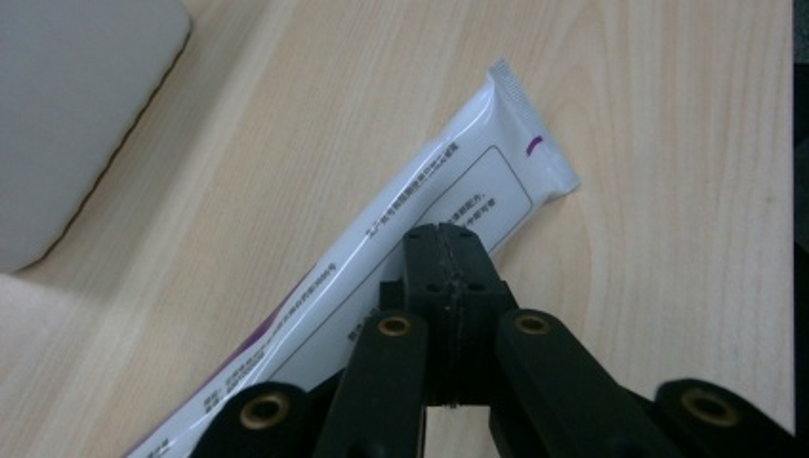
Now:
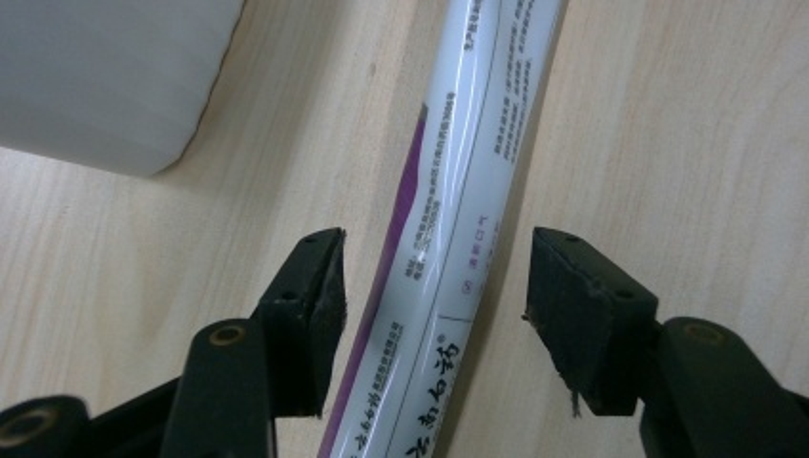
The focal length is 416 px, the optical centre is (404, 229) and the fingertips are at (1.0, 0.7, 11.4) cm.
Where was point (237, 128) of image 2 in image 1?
[97, 233]
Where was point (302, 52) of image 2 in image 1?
[162, 172]
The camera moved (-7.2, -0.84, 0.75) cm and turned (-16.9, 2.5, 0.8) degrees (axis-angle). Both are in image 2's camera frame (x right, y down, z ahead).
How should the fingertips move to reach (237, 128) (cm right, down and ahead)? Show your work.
In image 1: (97, 233)
Lens distortion: small
Without the rotation = (97, 233) rotated by (16.9, -2.5, -0.8) degrees = (54, 110)
Parallax in x = 54 - 237 = -183 px
Pixels from centre = 54 - 404 = -350 px
Depth = (focal length * move right - pixels from centre * move ahead) / parallax = (416 * (-7.2) - (-350) * 0.75) / (-183) = (-2995.2 - (-262.5)) / (-183) = -2732.7 / (-183) = 14.9 cm
Right of the camera = (x - centre x) * depth / focal length = (237 - 404) * 14.9 / 416 = -6.0 cm
Down from the camera = (y - centre y) * depth / focal length = (128 - 229) * 14.9 / 416 = -3.6 cm
From the fingertips = (right, down, depth) - fingertips = (-6.0, -3.6, 14.9) - (1.0, 0.7, 11.4) = (-7.0, -4.3, 3.5) cm
Would the fingertips close on that exact spot? no
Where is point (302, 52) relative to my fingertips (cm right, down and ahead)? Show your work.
In image 1: (162, 172)
Lens distortion: small
Without the rotation = (162, 172) rotated by (16.9, -2.5, -0.8) degrees = (112, 38)
Parallax in x = 112 - 302 = -190 px
Pixels from centre = 112 - 404 = -292 px
Depth = (focal length * move right - pixels from centre * move ahead) / parallax = (416 * (-7.2) - (-292) * 0.75) / (-190) = (-2995.2 - (-219)) / (-190) = -2776.2 / (-190) = 14.6 cm
Right of the camera = (x - centre x) * depth / focal length = (302 - 404) * 14.6 / 416 = -3.6 cm
Down from the camera = (y - centre y) * depth / focal length = (52 - 229) * 14.6 / 416 = -6.2 cm
From the fingertips = (right, down, depth) - fingertips = (-3.6, -6.2, 14.6) - (1.0, 0.7, 11.4) = (-4.6, -6.9, 3.2) cm
Would the fingertips close on that exact spot? no
